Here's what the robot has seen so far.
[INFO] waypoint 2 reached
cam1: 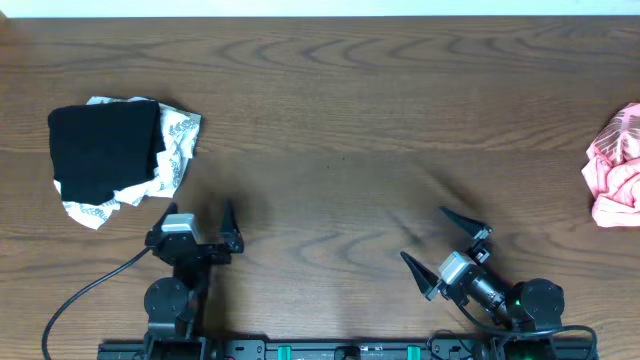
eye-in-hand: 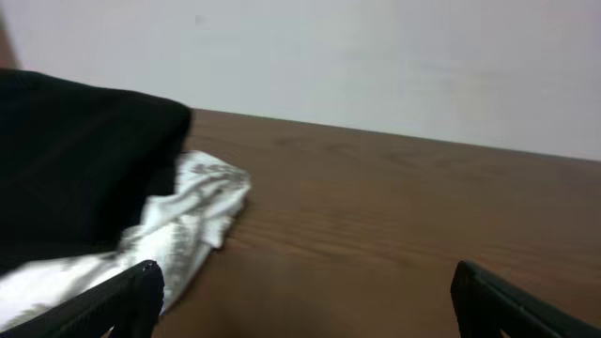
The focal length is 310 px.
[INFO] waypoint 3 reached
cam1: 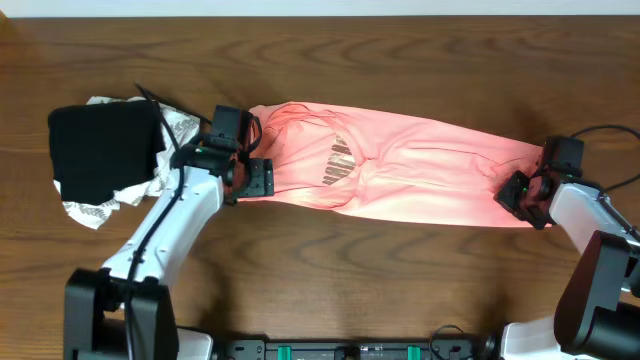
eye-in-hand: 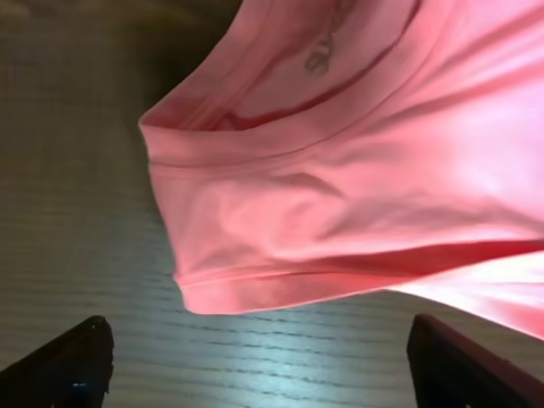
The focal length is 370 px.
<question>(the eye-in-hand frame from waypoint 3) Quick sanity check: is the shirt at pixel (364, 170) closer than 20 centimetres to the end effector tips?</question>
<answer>yes</answer>
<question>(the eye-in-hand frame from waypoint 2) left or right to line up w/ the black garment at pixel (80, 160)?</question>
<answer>left</answer>
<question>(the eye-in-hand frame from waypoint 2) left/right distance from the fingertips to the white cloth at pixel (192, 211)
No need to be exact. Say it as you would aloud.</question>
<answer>nine centimetres to the left</answer>
